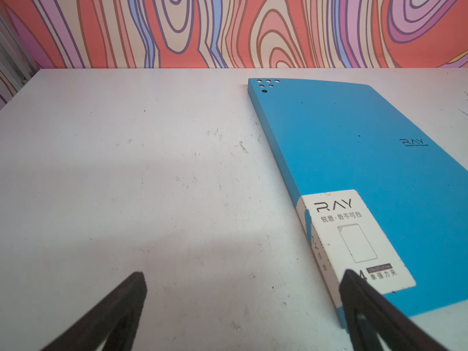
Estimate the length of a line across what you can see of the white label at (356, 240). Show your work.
Physical size ≈ 6.2 cm
Opposite edges: (316, 258), (382, 230)
Size in the image = √((382 - 316)² + (258 - 230)²) = 72 px
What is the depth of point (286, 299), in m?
0.147
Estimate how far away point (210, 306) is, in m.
0.141
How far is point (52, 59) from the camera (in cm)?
35.6
